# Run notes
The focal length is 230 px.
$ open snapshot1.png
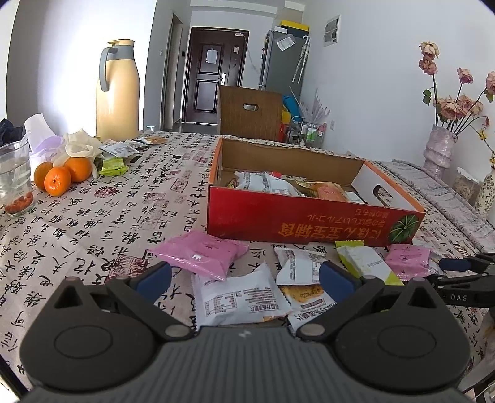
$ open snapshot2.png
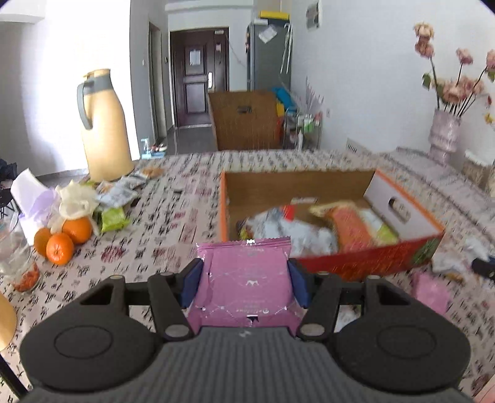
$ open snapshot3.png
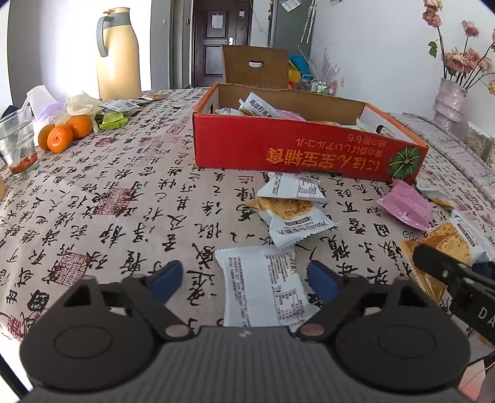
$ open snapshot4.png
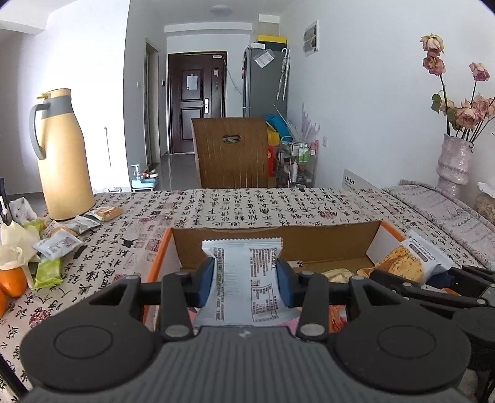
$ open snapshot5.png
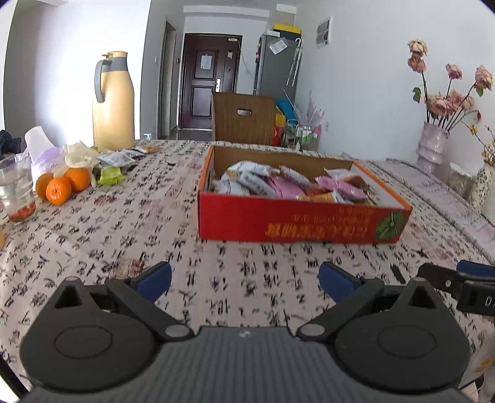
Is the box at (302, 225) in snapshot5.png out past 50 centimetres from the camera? No.
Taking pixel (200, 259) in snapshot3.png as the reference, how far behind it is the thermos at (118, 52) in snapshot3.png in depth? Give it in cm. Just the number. 29.8
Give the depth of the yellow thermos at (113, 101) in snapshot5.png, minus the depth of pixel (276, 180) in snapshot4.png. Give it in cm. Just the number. -154.6
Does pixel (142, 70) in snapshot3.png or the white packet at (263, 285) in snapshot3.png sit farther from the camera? pixel (142, 70) in snapshot3.png
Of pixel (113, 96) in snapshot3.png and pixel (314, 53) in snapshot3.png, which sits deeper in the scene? pixel (314, 53) in snapshot3.png
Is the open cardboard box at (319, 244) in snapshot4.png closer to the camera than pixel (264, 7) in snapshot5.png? Yes.
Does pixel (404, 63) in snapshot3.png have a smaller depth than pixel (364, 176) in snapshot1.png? No.
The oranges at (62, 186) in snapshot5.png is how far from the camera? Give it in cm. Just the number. 31.3
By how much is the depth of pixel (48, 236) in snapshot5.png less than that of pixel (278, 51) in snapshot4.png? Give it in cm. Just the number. 228.2
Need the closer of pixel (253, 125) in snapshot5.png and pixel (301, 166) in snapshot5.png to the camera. pixel (301, 166) in snapshot5.png
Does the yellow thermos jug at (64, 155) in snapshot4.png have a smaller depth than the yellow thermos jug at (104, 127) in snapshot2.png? Yes.
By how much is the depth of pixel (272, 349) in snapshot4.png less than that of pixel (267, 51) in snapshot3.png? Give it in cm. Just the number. 105.6
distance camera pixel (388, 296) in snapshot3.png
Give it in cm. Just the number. 7.3
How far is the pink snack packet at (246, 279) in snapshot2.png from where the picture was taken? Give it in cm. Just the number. 12.6
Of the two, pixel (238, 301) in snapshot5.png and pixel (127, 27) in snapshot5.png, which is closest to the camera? pixel (238, 301) in snapshot5.png
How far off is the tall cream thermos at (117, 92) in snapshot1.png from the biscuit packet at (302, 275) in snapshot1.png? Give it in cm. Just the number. 63.1
